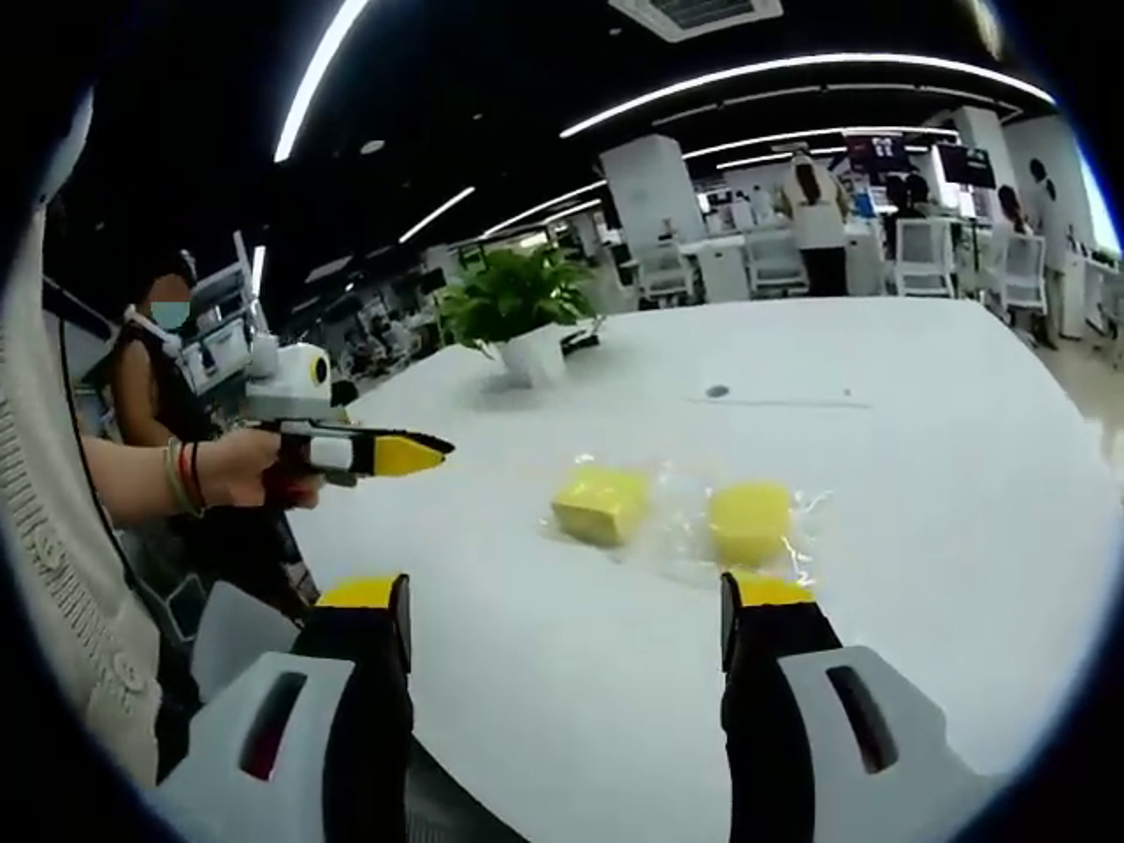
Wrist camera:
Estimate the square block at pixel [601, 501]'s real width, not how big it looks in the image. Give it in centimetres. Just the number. 9.8
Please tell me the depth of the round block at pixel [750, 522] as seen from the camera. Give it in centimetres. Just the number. 27.1
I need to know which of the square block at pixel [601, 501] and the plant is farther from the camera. plant
